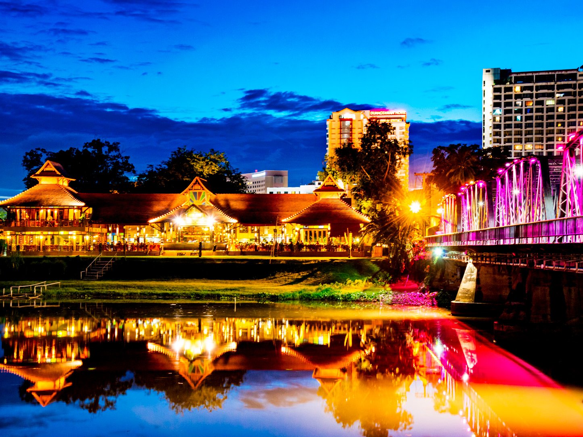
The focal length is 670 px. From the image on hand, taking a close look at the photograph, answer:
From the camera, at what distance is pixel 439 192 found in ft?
243

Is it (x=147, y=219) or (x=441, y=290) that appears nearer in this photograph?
(x=441, y=290)

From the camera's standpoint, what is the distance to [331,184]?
68949 mm

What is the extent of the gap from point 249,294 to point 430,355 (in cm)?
2161

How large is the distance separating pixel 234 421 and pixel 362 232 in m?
42.0

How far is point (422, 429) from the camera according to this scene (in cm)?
1631

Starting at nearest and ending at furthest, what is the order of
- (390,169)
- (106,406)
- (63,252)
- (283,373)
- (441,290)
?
(106,406) < (283,373) < (441,290) < (63,252) < (390,169)

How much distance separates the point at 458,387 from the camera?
20217 millimetres

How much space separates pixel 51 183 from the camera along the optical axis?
68809 millimetres

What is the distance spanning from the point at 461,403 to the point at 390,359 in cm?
597

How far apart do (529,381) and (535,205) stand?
7784mm

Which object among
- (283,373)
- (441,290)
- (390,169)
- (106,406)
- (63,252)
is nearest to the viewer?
(106,406)

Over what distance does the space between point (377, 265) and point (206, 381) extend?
3503cm

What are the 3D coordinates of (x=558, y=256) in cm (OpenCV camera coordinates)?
(986, 141, 2484)

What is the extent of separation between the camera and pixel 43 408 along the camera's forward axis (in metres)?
17.6

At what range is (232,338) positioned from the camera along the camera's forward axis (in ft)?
92.4

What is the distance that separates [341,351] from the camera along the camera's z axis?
25.6 metres

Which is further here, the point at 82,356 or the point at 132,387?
the point at 82,356

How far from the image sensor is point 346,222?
63.3 m

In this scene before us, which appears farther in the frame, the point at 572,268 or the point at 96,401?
the point at 572,268

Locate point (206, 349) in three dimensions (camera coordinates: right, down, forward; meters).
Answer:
(-3.26, 5.01, 25.65)

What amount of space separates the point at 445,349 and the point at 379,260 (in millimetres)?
29043

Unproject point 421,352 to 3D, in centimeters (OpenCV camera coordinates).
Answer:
(495, 510, 2551)
